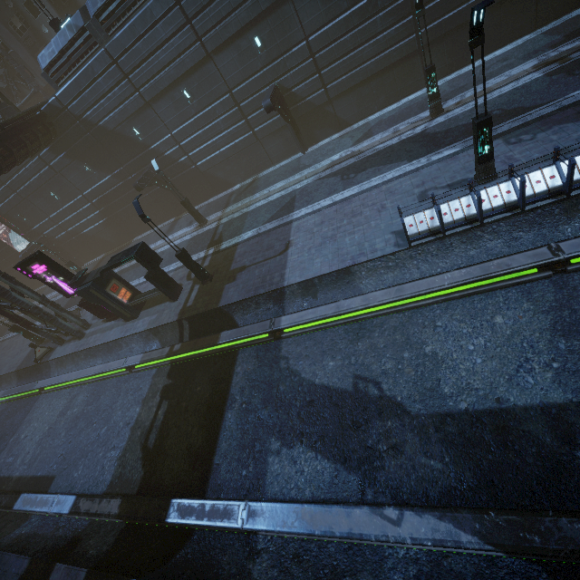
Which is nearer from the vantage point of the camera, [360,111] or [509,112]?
[509,112]

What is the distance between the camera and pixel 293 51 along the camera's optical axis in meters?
18.5

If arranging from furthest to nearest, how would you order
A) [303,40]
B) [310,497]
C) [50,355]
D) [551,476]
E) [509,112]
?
[50,355]
[303,40]
[509,112]
[310,497]
[551,476]

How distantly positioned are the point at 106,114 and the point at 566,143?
92.1ft

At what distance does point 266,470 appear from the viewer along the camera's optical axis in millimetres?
9516

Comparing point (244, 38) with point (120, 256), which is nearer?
point (120, 256)

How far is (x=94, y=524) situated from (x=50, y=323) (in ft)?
52.8

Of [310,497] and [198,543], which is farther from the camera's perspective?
[198,543]

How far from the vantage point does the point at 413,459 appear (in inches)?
306

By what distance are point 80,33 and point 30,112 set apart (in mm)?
7465

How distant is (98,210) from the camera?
2912 cm

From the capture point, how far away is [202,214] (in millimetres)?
25391

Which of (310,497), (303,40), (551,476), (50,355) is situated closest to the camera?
(551,476)

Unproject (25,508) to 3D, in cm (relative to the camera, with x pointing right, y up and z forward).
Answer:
(-1186, -982, 1302)

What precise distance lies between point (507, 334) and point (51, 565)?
55.2 feet

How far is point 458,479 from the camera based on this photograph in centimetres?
708

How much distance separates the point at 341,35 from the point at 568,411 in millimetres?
21752

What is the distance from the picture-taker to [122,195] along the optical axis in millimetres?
27609

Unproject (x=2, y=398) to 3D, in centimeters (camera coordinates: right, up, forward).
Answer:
(-2339, -880, 2358)

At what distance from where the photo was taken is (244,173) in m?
25.1

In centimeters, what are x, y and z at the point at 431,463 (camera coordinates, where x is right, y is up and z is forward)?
(368, -450, 753)

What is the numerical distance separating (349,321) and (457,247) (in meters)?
4.77

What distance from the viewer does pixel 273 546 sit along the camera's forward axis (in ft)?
26.2
